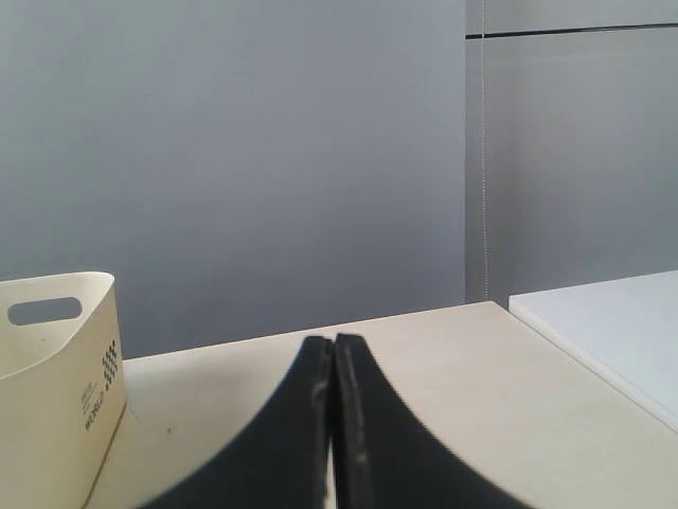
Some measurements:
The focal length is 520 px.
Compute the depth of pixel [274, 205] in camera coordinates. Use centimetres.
approx. 98 cm

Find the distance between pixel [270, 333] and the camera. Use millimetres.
approx. 1043 mm

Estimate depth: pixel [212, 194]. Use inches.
approx. 38 in

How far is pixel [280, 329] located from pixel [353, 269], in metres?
approx. 0.19 m

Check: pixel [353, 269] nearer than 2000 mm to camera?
yes

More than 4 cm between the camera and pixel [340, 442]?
yes

